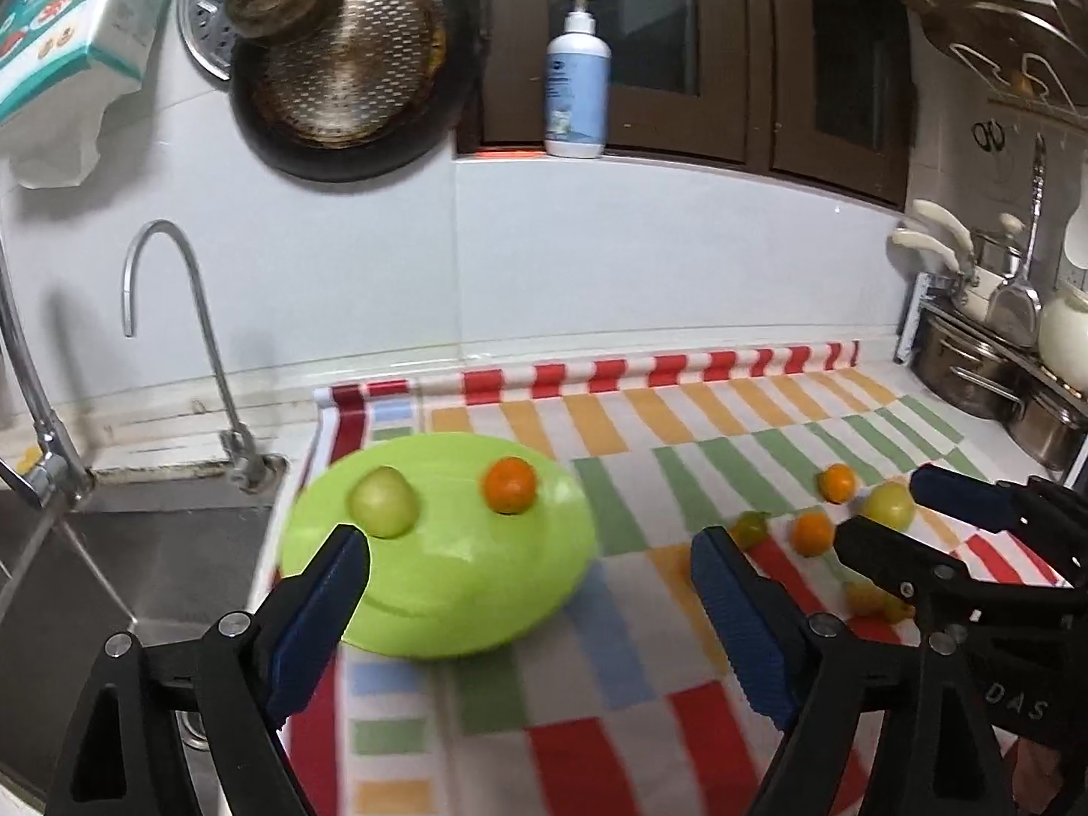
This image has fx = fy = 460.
- Would sliding the big yellow-green fruit at <889, 505> rightward in the image start closing the horizontal gap to the green fruit at <385, 502>?
= no
- In this frame rotated by 180 degrees, is the big yellow-green fruit at <889, 505> to the right or left of the orange at <509, 484>?
= left
- In which direction, leftward or rightward from the camera, would a sideways sweep of the green fruit at <385, 502> bring it into contact with the pump bottle at <576, 85>?
= rightward
